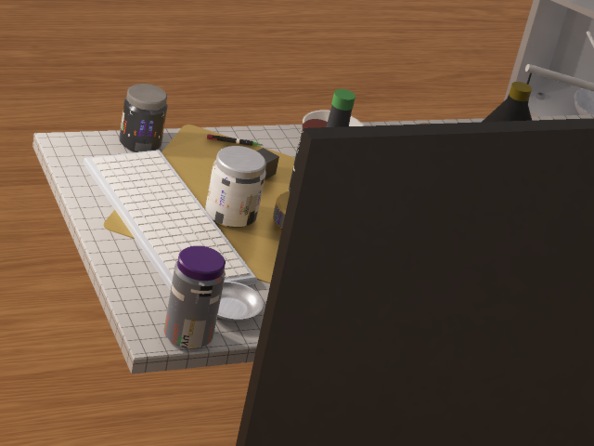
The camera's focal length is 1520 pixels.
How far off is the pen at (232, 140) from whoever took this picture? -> 253 cm
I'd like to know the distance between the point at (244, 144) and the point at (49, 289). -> 113 cm
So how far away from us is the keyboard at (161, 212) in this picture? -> 229 cm
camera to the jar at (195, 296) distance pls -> 200 cm
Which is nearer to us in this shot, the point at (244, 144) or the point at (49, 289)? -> the point at (244, 144)
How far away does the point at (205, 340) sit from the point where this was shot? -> 205 cm
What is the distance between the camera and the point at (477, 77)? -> 486 cm
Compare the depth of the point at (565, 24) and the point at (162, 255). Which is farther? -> the point at (565, 24)
